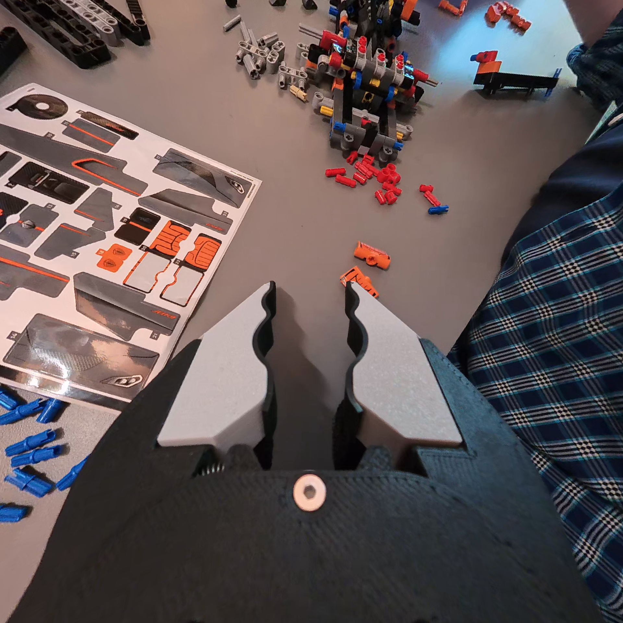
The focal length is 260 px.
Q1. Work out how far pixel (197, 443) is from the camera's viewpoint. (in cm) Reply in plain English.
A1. The estimated depth of pixel (197, 443) from the camera is 6.2 centimeters.

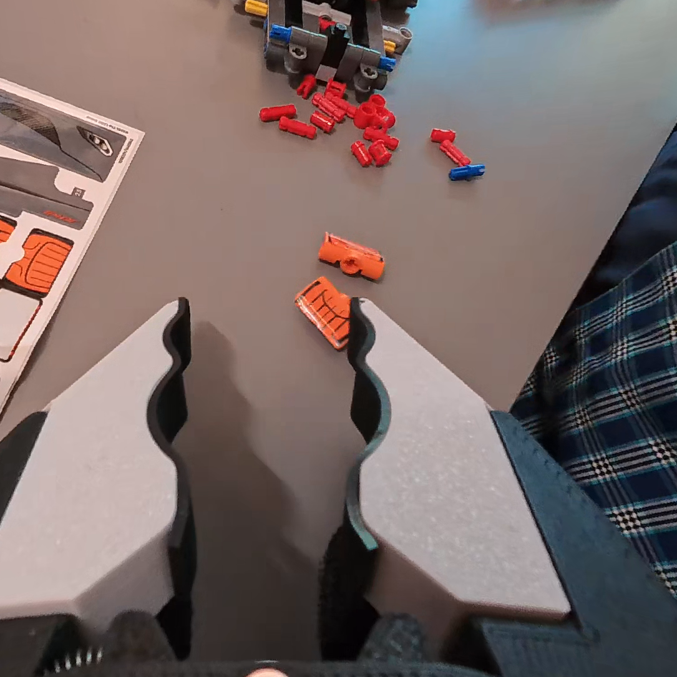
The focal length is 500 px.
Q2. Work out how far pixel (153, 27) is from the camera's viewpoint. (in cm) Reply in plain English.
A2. The estimated depth of pixel (153, 27) from the camera is 20.8 centimeters.

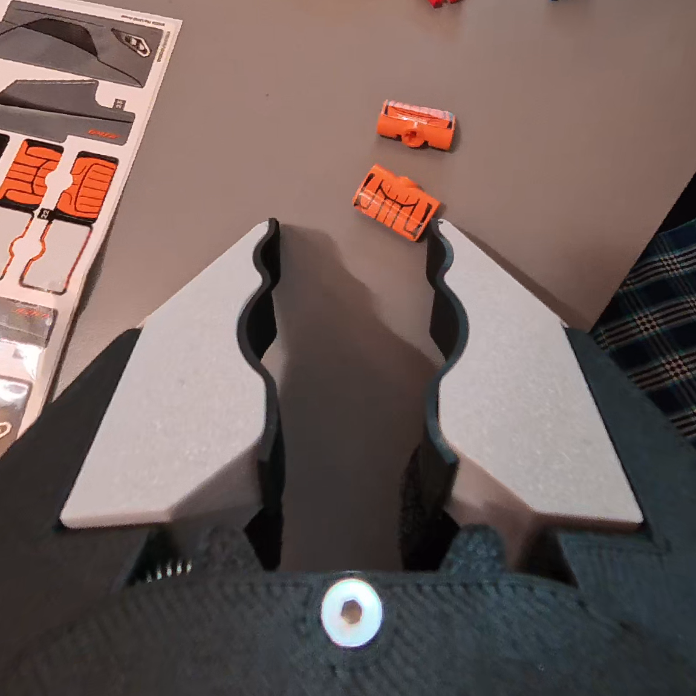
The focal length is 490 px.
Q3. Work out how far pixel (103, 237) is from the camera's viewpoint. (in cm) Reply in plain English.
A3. The estimated depth of pixel (103, 237) from the camera is 15.1 centimeters.

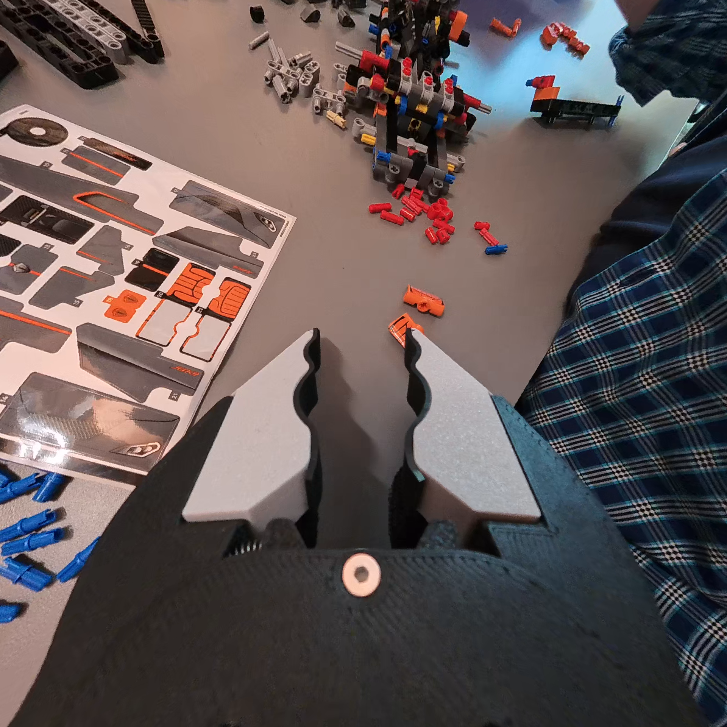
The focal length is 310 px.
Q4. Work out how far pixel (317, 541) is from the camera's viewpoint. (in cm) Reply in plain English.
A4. The estimated depth of pixel (317, 541) from the camera is 13.1 centimeters.

